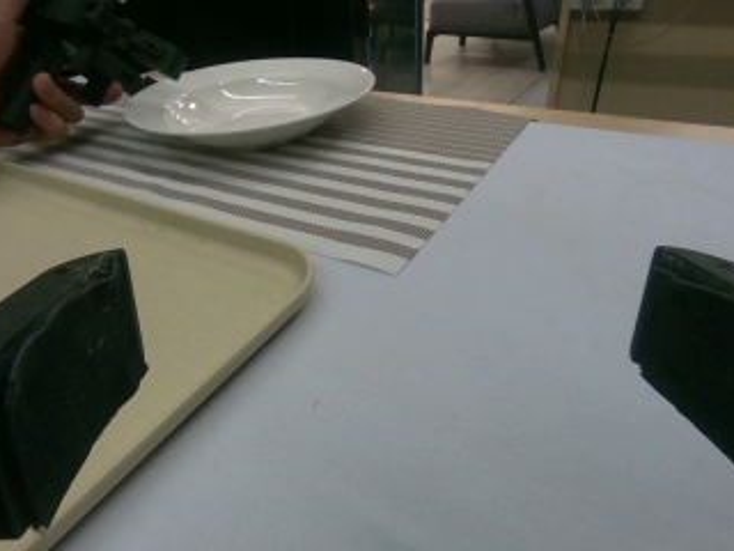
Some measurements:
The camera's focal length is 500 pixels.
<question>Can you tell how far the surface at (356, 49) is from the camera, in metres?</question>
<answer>1.571 metres</answer>
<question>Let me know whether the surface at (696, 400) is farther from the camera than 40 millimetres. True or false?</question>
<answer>True</answer>
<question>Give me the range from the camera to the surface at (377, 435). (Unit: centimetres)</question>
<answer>17.9 centimetres</answer>
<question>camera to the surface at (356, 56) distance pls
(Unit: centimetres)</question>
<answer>158.3 centimetres</answer>
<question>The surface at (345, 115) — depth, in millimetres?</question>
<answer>470 millimetres</answer>
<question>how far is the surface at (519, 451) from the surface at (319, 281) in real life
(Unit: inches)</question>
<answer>5.1 inches</answer>
